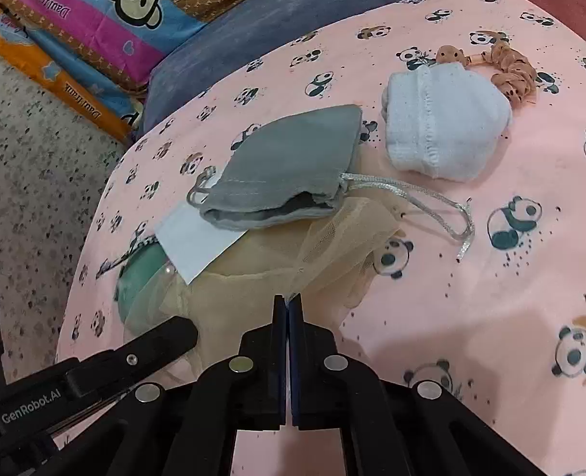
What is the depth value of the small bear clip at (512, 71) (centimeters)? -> The z-distance from the camera to the small bear clip at (512, 71) is 12.8 cm.
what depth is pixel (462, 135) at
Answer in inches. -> Pixel (462, 135) is at a depth of 4.4 in.
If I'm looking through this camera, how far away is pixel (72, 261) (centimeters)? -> The distance between the lens and pixel (72, 261) is 47.9 cm.
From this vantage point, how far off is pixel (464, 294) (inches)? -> From the lens, pixel (464, 294) is about 4.4 in away.
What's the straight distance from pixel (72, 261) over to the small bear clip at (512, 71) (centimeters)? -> Between pixel (72, 261) and the small bear clip at (512, 71), the distance is 69.6 cm.
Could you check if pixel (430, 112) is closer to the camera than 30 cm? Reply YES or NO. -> YES
